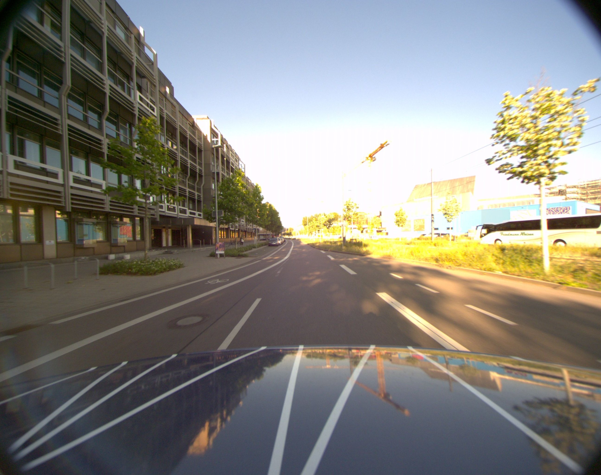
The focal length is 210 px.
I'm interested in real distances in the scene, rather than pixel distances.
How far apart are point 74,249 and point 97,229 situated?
110 inches

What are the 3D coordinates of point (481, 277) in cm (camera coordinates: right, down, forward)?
(635, 133, 743)

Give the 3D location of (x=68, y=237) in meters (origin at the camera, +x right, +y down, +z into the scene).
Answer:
(-14.65, -0.13, 13.27)

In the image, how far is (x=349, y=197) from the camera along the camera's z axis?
24.3m

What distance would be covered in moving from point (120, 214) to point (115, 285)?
12.1 m

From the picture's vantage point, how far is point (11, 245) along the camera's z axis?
10.6 meters

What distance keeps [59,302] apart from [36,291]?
7.48ft

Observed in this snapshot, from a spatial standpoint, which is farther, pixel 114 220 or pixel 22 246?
pixel 114 220

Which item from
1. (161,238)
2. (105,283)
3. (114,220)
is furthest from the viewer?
(161,238)

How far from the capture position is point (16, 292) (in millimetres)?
6849

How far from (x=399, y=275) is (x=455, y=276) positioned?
192cm

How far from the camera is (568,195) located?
77.7 meters

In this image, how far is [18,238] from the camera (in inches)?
426

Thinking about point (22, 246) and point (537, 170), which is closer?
point (537, 170)

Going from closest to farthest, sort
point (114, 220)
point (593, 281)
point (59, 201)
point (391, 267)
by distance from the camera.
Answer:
point (593, 281)
point (391, 267)
point (59, 201)
point (114, 220)

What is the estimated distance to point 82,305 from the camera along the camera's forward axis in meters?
5.82

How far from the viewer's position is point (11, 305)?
18.5ft

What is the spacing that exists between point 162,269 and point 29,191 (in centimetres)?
771

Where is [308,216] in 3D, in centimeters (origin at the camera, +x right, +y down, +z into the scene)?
(224, -810, 7190)

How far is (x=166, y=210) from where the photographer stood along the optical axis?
975 inches

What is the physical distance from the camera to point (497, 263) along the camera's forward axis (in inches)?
337

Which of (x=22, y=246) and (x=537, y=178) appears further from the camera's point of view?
(x=22, y=246)

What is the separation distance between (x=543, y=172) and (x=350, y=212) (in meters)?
18.3
